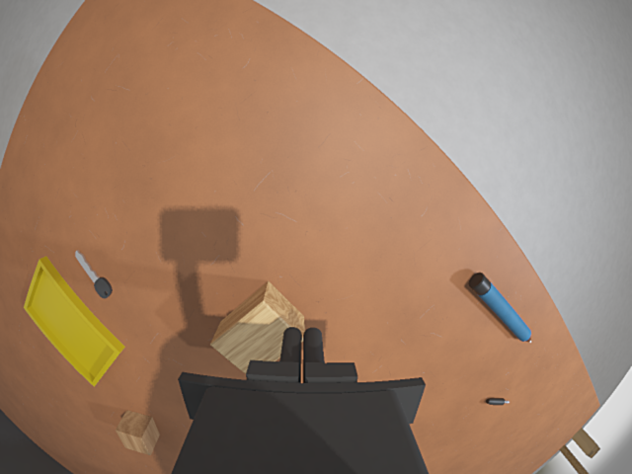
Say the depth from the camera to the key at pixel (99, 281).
18.9 centimeters
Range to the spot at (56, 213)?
17.6 centimeters
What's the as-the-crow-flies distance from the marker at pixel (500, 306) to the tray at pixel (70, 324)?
41.0 centimeters
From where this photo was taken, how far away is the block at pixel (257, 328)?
17.2 centimeters
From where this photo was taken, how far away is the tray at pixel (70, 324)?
19.8 centimeters
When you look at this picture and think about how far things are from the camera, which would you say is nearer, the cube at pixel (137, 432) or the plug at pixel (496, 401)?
the cube
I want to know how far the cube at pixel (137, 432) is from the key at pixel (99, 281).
16.9 centimeters
